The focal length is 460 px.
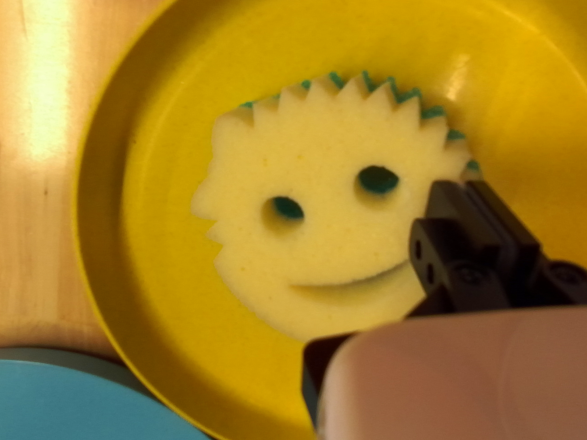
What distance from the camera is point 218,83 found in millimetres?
189

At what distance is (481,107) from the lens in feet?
0.63

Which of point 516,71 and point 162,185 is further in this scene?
point 162,185

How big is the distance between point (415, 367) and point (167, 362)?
0.19 meters

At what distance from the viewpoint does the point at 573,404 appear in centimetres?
6.6

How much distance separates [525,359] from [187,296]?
181 millimetres

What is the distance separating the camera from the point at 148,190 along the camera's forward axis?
0.679 ft

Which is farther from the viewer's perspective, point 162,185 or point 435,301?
point 162,185

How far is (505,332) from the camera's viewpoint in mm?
77

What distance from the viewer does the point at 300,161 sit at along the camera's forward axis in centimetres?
15.9

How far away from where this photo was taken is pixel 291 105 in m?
0.15

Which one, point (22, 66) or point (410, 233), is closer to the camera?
point (410, 233)

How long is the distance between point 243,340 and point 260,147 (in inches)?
4.71

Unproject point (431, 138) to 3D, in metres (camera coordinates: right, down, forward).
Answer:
(0.044, -0.026, 0.153)

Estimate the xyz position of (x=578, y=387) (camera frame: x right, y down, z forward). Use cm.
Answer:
(4.1, 2.4, 6.8)

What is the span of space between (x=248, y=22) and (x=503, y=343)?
151 millimetres

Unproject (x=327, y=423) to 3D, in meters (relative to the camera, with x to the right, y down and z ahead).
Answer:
(0.005, 0.031, 0.071)

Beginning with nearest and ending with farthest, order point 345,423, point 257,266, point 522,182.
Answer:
point 345,423
point 257,266
point 522,182

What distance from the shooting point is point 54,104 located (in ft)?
0.64

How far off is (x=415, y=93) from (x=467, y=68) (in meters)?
0.04

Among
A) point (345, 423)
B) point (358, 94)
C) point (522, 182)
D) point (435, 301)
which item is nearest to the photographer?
point (345, 423)

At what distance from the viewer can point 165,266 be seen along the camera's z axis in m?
0.22

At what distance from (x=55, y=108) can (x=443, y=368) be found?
0.19m
